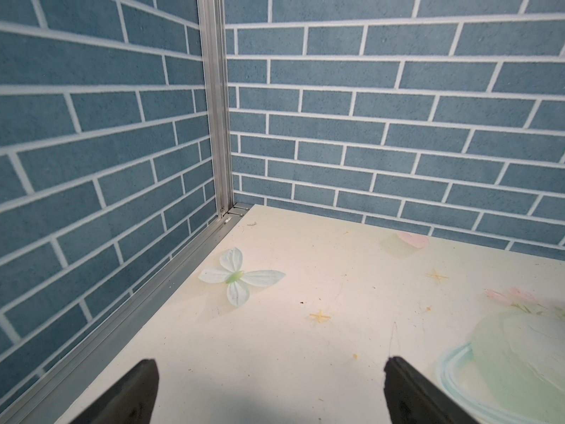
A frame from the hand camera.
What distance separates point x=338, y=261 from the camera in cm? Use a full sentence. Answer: The distance from the camera to point x=338, y=261 comes out to 36.6cm.
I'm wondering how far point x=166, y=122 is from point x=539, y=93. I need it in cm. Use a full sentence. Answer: The vector from point x=539, y=93 to point x=166, y=122 has a length of 53.4cm.
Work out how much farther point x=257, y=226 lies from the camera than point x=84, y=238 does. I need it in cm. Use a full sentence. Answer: Seen from the camera, point x=257, y=226 lies further off than point x=84, y=238 by about 16.1cm.
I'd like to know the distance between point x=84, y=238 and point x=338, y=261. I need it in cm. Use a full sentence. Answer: The segment joining point x=84, y=238 and point x=338, y=261 has a length of 33.9cm.
